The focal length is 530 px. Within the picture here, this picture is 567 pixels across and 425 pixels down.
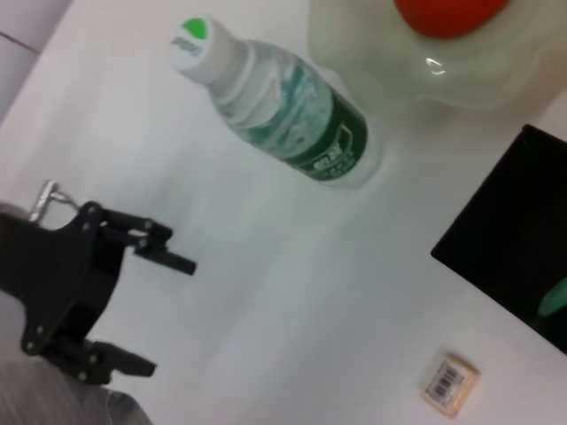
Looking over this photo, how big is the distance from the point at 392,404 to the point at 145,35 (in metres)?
0.462

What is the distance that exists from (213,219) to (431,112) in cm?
20.5

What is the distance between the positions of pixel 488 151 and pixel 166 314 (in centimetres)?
29.6

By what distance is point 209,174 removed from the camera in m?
0.487

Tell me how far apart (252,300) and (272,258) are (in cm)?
3.8

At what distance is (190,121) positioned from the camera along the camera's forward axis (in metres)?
0.520

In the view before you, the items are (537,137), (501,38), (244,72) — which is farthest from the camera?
(501,38)

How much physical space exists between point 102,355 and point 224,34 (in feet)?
0.600

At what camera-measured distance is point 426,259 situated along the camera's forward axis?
1.172ft

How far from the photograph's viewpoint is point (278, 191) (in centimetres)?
43.9

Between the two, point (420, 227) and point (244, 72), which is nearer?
point (244, 72)

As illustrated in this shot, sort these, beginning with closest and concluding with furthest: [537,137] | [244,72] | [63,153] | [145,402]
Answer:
1. [537,137]
2. [244,72]
3. [145,402]
4. [63,153]

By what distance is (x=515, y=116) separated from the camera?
35.0 cm

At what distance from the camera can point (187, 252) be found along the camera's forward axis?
47.7 cm

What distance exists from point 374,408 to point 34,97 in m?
0.580

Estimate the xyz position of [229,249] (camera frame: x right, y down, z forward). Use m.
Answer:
(-0.050, 0.030, 0.452)

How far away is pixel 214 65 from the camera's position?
271 millimetres

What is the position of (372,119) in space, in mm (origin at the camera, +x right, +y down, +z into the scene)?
(63, -72, 406)

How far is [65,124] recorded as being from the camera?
2.089 feet

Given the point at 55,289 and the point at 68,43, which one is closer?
the point at 55,289

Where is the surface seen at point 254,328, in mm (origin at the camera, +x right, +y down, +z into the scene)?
(-27, 90, 419)

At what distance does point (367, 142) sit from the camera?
1.220 feet

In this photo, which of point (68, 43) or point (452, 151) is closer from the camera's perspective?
point (452, 151)
